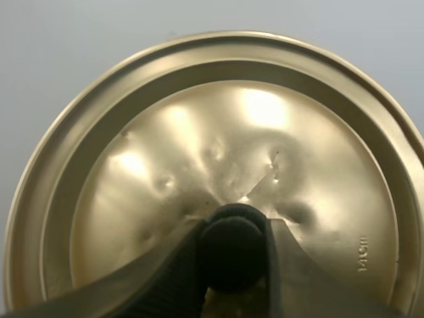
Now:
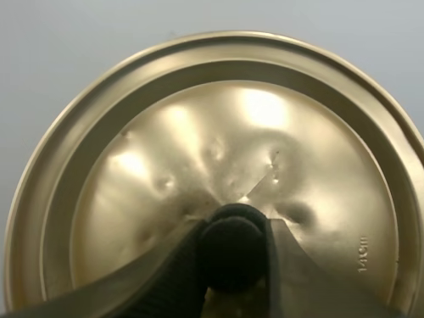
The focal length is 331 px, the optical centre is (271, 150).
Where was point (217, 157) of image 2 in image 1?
[217, 157]
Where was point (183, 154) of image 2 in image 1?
[183, 154]
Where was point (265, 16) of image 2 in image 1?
[265, 16]
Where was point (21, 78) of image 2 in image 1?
[20, 78]
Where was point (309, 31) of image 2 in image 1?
[309, 32]
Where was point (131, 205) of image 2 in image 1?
[128, 207]
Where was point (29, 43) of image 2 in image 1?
[28, 44]
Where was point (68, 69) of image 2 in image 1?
[67, 70]
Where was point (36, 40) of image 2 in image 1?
[35, 40]
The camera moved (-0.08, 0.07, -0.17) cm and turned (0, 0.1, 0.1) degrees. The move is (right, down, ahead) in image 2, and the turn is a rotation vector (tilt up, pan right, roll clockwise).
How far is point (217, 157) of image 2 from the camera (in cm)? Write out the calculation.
Match in image 1: (217, 157)
Lens distortion: small
Corrected for the turn = (217, 157) rotated by (0, -0.1, -0.1) degrees = (216, 157)
Shift in x = 216 − 217 = -1 px, too small to triangulate
Depth ≈ 15.4 cm
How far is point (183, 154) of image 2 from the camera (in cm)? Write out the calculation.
Match in image 1: (183, 154)
Lens distortion: small
Corrected for the turn = (183, 154) rotated by (0, -0.1, -0.1) degrees = (182, 154)
Shift in x = 182 − 183 = -1 px, too small to triangulate
Depth ≈ 15.5 cm
